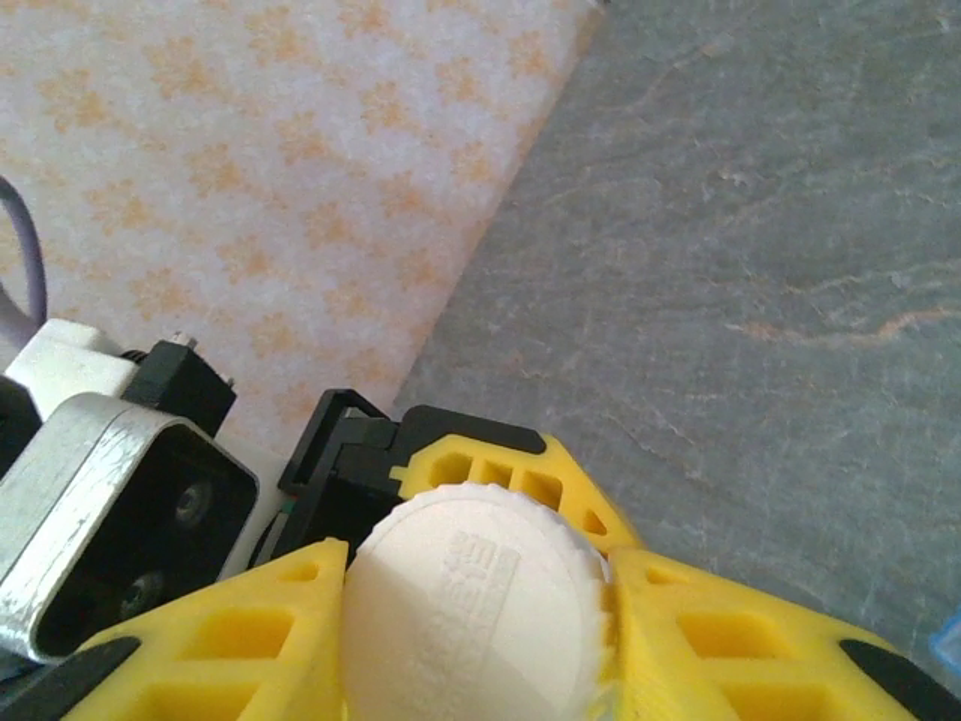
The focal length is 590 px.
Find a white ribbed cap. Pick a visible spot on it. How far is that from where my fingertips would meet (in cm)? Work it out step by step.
Where the fingertips would meet: pixel (488, 576), depth ≈ 9.3 cm
White ribbed cap: pixel (475, 619), depth ≈ 7.9 cm
Ahead = object depth − fingertip depth = 7.9 − 9.3 = -1.4 cm
Right of the fingertips ≈ -0.2 cm
Down from the fingertips ≈ 0.1 cm
Total distance = √(ahead² + right² + down²) = √((-1.4)² + (-0.2)² + 0.1²) = 1.4 cm
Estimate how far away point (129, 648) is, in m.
0.061
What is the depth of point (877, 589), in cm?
28.3
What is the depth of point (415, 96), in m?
0.650
